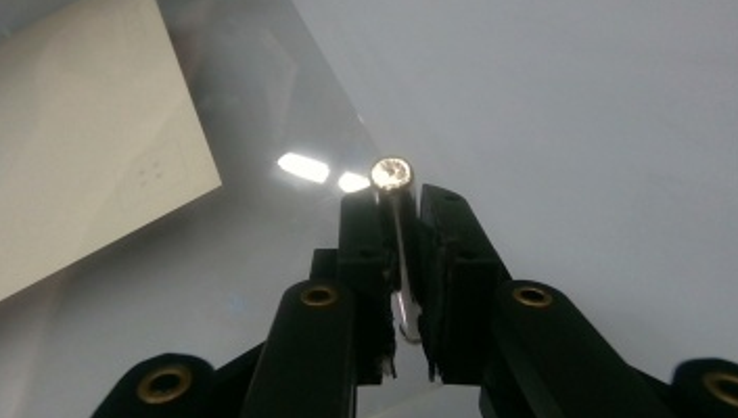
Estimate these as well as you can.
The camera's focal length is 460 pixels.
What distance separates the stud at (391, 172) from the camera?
10.0 centimeters from the camera.
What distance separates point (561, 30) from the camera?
24.7 centimeters from the camera.
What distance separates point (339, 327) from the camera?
6.7 centimeters from the camera.
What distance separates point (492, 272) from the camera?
7.6 centimeters from the camera.
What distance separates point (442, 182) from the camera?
19.0 centimeters from the camera.
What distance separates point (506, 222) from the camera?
17.4 centimeters from the camera.
